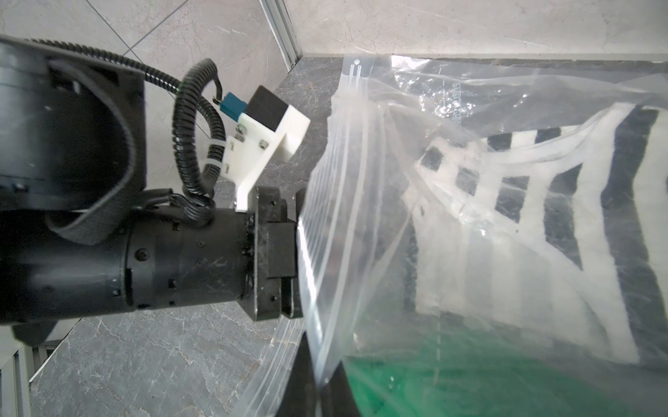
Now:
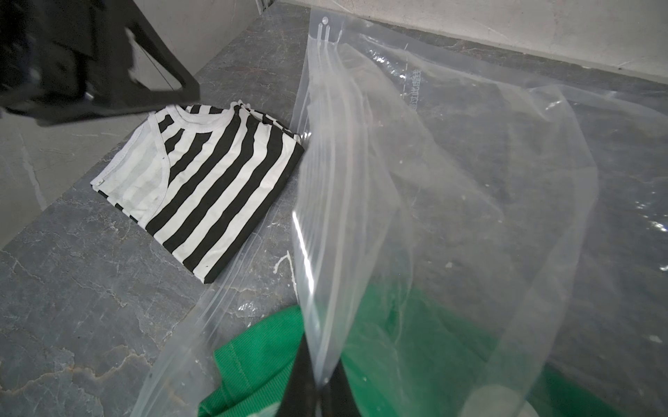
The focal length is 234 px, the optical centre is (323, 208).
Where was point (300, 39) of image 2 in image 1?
[329, 87]
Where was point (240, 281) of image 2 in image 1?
[298, 335]
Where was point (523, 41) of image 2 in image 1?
[568, 47]
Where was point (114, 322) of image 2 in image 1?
[183, 381]
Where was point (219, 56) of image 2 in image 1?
hidden
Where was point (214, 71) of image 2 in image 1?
hidden
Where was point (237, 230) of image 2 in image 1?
hidden
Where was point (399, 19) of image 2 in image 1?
[424, 51]
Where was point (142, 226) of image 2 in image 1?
hidden
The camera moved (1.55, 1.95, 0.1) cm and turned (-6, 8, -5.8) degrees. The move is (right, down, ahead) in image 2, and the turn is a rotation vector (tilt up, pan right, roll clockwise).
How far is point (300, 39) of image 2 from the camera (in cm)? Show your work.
In image 1: (329, 87)
Lens distortion: small, but non-square pixels can throw off triangulation
Depth by eye ≈ 39.9 cm
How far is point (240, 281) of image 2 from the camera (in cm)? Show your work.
In image 1: (298, 335)
Lens distortion: small, but non-square pixels can throw off triangulation
Depth by eye ≈ 23.5 cm
